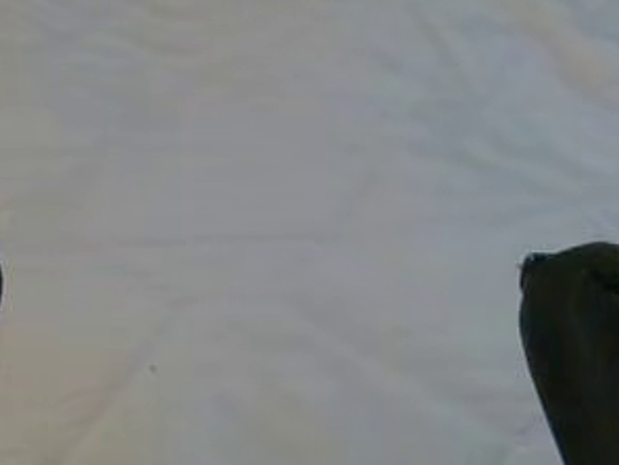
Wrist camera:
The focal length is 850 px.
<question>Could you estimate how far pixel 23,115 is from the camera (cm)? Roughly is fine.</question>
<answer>42 centimeters</answer>
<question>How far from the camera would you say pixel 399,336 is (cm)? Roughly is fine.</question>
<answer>32 centimeters</answer>
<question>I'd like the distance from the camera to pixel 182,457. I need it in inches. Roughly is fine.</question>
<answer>11 inches</answer>
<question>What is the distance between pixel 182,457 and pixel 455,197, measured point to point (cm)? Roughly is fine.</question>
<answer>16 centimeters</answer>
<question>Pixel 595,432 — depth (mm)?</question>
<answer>90 millimeters</answer>
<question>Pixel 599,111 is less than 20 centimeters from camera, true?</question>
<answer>no</answer>
